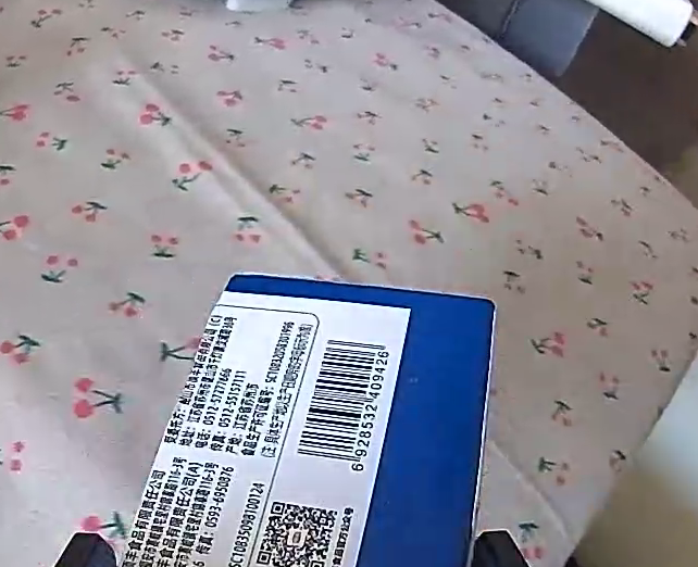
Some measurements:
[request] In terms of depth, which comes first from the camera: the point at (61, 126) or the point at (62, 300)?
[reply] point at (62, 300)
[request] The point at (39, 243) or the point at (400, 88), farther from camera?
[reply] point at (400, 88)
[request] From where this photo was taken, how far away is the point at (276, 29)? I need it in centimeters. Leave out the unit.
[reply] 37.0
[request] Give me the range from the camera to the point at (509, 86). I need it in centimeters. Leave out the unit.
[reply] 40.5
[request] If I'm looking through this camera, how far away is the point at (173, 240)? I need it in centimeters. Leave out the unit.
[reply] 23.9
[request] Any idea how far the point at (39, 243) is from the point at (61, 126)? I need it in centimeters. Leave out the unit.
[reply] 7.2
